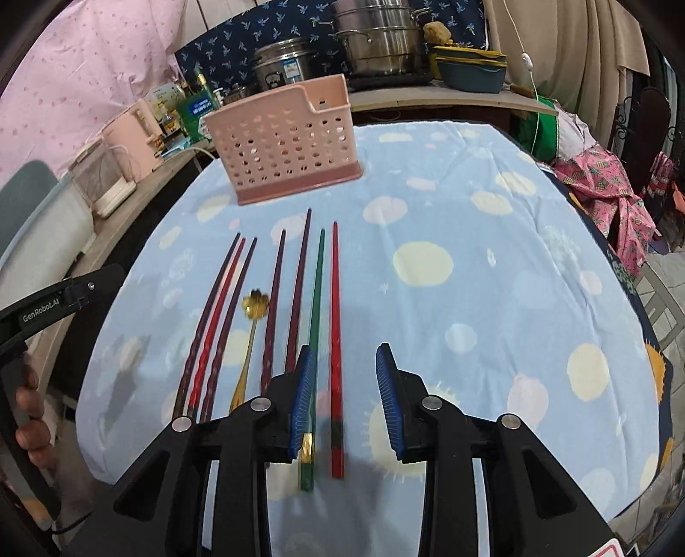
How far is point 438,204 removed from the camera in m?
0.267

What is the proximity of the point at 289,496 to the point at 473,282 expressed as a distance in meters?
0.213

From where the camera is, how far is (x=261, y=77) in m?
0.713

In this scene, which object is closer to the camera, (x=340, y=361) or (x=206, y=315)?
(x=340, y=361)

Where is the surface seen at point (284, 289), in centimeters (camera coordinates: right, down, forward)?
(-5.5, 0.1, 23.9)

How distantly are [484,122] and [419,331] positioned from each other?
0.541 metres

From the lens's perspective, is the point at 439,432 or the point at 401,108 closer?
the point at 439,432

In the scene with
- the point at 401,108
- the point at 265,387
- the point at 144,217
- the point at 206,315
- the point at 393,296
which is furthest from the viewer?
the point at 401,108

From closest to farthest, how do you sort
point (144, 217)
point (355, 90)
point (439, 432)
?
point (439, 432), point (144, 217), point (355, 90)

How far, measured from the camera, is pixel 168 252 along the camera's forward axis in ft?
1.082

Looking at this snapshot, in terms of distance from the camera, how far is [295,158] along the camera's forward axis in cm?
30.9

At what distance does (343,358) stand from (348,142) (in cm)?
26.4

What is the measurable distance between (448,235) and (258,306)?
0.189 meters

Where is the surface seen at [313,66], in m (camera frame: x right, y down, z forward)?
(-0.115, -0.825, 0.727)

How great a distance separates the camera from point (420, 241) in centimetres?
24.1

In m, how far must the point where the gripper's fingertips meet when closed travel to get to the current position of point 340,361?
0.060

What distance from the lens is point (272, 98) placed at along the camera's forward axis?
0.242 meters

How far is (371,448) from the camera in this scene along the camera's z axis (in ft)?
0.475

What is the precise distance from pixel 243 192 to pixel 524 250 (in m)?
0.358

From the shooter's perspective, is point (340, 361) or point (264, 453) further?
point (340, 361)

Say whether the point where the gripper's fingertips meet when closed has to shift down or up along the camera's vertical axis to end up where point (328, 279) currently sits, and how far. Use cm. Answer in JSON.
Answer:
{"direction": "up", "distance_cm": 4.4}

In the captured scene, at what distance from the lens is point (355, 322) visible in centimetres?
20.4

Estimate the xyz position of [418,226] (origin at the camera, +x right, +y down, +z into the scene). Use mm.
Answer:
(74, -62, 254)

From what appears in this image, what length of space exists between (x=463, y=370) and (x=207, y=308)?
23.8cm

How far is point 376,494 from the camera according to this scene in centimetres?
12.5

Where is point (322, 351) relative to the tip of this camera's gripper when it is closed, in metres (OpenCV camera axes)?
(-0.018, 0.011, 0.065)

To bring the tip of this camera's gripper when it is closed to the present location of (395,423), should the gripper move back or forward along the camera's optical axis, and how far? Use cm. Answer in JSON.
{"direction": "back", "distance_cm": 5.3}
